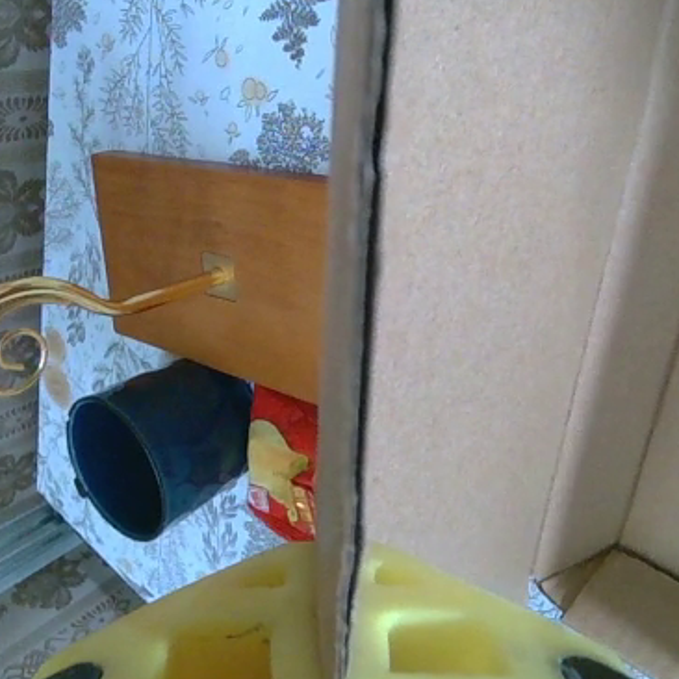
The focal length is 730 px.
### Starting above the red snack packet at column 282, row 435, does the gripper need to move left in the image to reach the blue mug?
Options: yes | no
yes

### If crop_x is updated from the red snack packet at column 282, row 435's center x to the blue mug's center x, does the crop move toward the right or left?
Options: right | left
left

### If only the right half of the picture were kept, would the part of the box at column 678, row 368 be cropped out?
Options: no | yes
no

